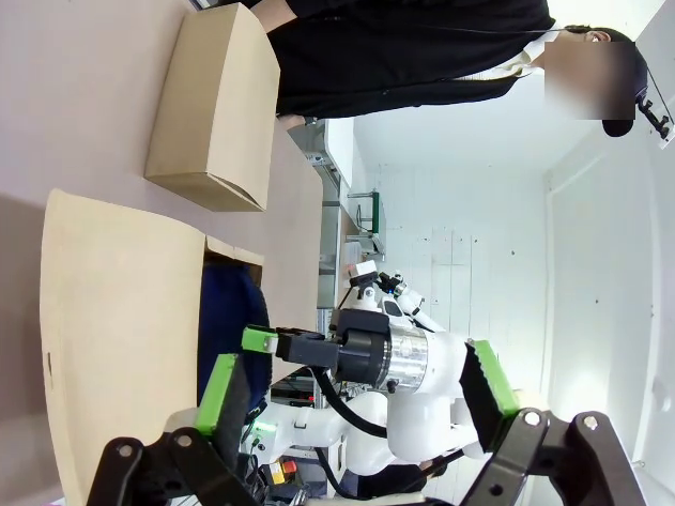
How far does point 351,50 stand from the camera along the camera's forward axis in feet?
2.333

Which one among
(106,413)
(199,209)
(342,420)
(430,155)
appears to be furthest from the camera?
(430,155)

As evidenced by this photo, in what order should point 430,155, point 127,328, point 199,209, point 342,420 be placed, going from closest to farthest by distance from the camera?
point 127,328 < point 199,209 < point 342,420 < point 430,155

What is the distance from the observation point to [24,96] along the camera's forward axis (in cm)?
22.8

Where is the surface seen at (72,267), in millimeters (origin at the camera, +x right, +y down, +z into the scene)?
(-182, 10, 223)

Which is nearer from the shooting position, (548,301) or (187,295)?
(187,295)

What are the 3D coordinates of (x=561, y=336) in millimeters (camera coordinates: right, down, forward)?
(1963, 726, 2966)

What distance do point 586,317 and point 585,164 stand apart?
1269 mm

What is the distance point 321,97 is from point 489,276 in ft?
9.581

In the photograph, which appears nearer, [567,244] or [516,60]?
[516,60]

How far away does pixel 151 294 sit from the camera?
0.308 metres

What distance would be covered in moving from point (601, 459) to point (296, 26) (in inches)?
32.55

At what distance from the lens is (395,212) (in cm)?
352.6

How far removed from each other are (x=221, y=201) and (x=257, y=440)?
74.5 centimetres

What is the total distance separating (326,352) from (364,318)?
0.216ft

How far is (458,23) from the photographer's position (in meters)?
0.638

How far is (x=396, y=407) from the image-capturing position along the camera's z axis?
47.4cm

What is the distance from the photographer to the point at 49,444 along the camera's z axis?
0.839ft

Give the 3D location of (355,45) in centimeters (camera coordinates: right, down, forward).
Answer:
(3.7, -41.5, 70.1)

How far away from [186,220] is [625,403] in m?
2.756

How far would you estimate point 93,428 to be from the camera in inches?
8.75

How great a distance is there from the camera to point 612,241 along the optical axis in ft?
7.720

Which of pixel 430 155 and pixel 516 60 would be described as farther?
pixel 430 155
